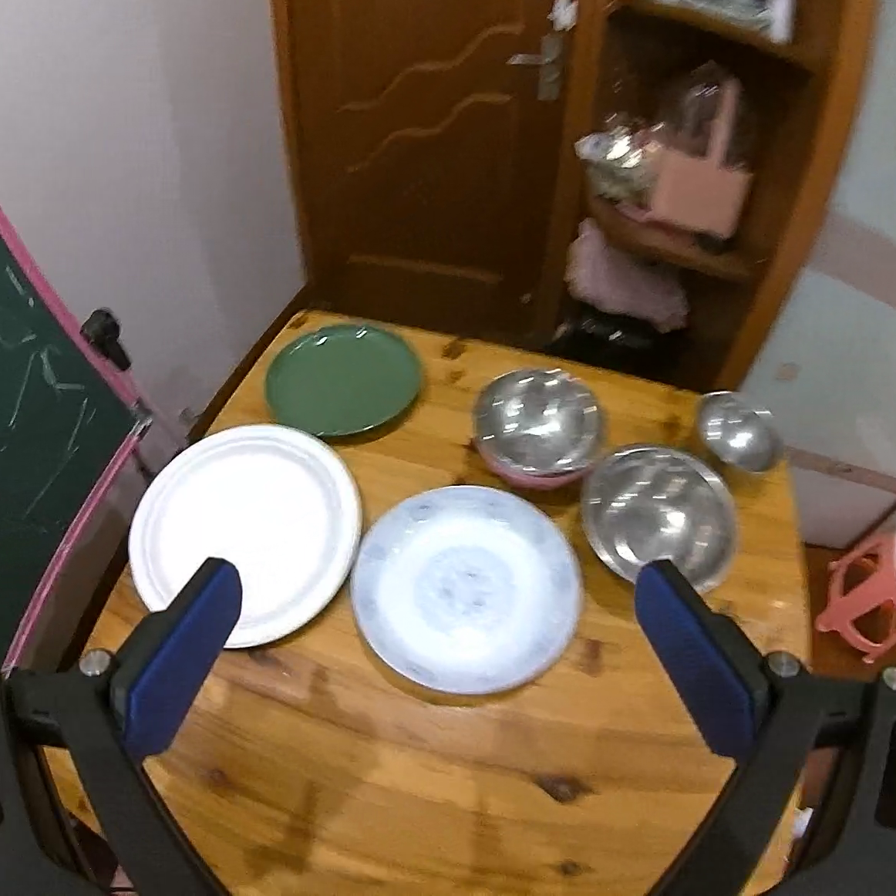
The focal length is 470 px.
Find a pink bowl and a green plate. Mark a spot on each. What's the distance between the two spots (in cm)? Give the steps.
Pink bowl: at (526, 479), depth ≈ 39.3 cm
Green plate: at (345, 380), depth ≈ 52.7 cm
Gap in the image plane ≈ 20.4 cm
Depth gap = 52.7 - 39.3 = 13.4 cm
Total distance = sqrt(gap in the image plane^2 + depth gap^2) = sqrt(20.4^2 + 13.4^2) = 24.4 cm
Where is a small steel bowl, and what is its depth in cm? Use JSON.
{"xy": [739, 432], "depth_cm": 44.1}
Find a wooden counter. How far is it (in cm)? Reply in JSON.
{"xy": [591, 758], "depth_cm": 28.0}
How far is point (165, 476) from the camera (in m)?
0.42
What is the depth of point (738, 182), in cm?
63.8
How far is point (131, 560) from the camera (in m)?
0.36
